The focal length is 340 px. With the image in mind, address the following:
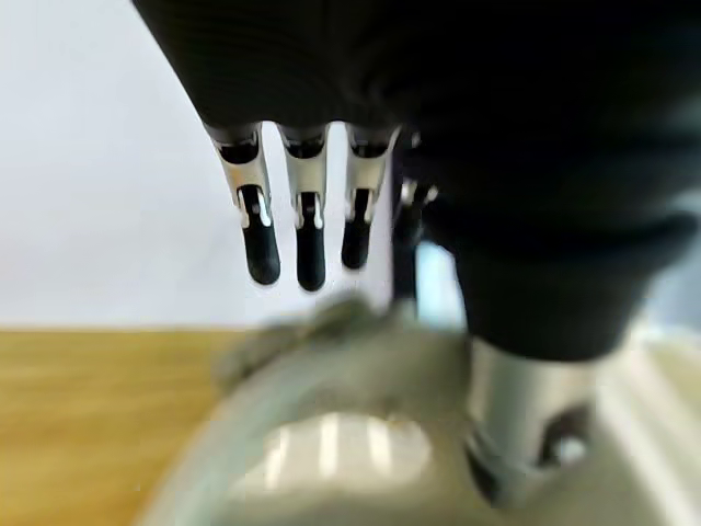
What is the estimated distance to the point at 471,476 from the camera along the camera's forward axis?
0.283ft

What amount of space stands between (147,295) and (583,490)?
0.570ft

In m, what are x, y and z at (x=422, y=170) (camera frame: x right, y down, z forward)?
(0.012, -0.021, 0.064)

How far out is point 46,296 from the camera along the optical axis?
5.41 inches

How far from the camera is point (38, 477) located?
4.11 inches

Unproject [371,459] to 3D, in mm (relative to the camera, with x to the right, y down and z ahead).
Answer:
(3, 47, 92)

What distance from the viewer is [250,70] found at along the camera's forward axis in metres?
0.063

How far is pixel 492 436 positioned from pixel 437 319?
16.0 cm

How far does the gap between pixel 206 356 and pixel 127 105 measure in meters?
0.118

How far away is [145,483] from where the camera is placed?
0.112 metres

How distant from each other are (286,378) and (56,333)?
97mm

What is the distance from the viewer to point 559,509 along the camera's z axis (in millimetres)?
85

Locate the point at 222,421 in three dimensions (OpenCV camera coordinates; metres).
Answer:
(-0.039, 0.040, 0.100)

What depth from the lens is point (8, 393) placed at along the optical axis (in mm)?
115

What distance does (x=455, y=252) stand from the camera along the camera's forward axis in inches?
2.66

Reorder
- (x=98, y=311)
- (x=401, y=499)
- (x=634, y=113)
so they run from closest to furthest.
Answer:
(x=634, y=113) → (x=401, y=499) → (x=98, y=311)

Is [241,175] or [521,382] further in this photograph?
[241,175]

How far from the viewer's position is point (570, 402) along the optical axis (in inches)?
2.77

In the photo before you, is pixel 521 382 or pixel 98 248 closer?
pixel 521 382

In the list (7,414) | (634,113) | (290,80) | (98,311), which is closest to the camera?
(634,113)

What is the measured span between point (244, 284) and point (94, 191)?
0.243 ft

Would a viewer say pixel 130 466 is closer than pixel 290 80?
No

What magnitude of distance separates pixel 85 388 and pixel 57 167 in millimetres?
92
